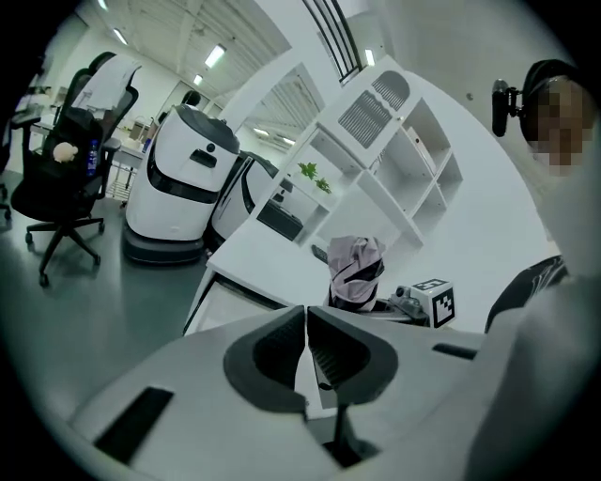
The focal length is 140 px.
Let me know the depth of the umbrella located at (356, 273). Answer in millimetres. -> 177 mm
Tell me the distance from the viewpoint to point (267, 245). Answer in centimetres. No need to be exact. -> 50 cm
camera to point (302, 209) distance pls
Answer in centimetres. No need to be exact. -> 153 cm
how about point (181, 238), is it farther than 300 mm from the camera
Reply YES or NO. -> YES
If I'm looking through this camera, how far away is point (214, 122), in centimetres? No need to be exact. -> 57 cm
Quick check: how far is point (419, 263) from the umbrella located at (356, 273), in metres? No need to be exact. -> 0.94 m
